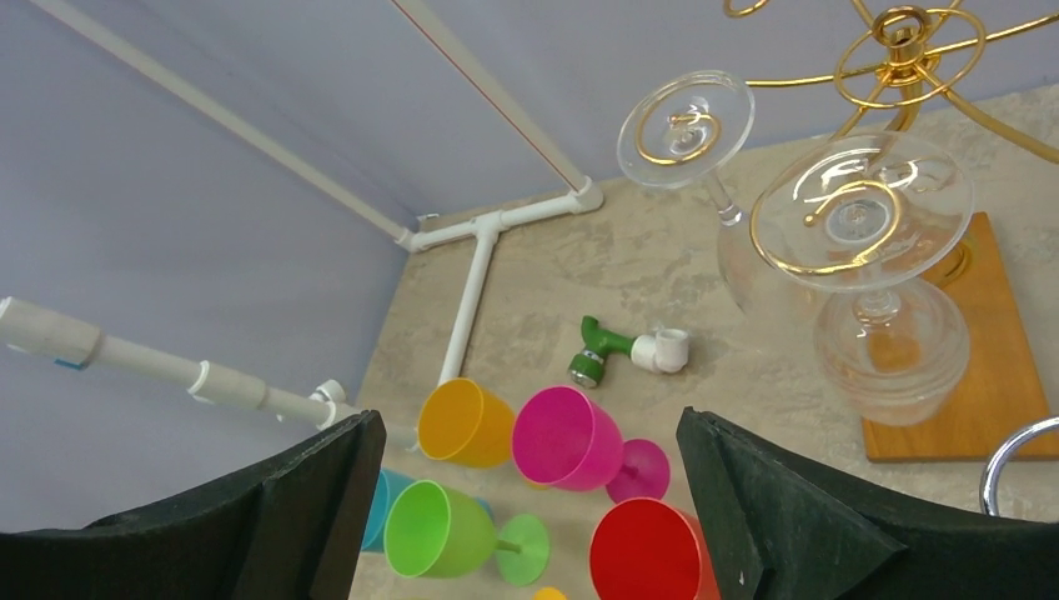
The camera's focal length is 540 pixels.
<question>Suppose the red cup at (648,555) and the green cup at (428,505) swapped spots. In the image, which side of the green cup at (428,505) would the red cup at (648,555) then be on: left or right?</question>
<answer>left</answer>
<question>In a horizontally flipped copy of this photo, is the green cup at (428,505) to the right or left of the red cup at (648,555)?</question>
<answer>right</answer>
